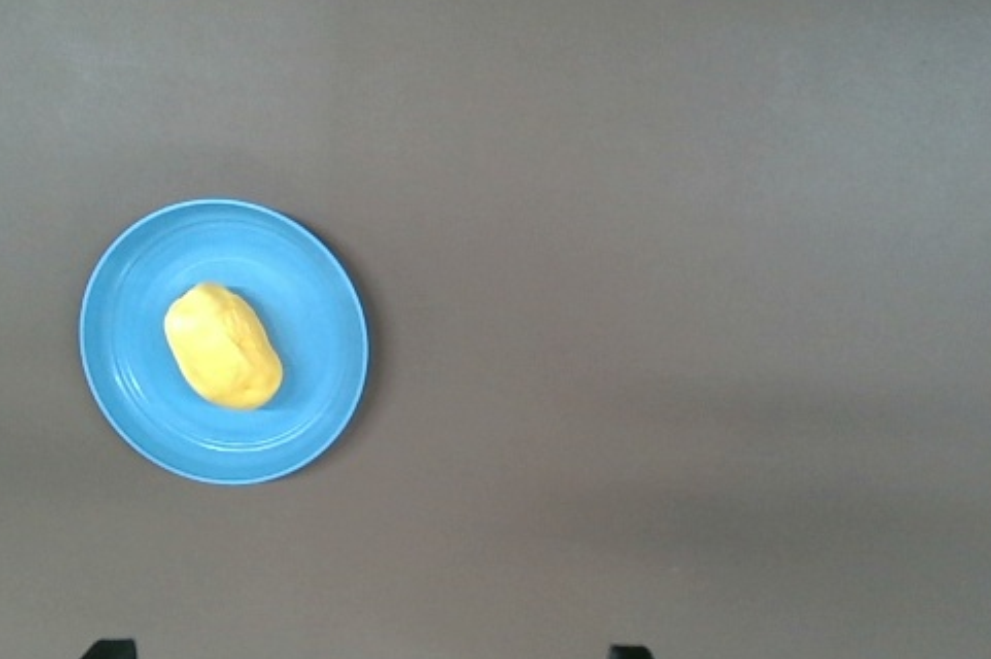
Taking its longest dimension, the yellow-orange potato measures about 3 in.
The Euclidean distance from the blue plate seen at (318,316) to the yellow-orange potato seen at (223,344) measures 3 in.
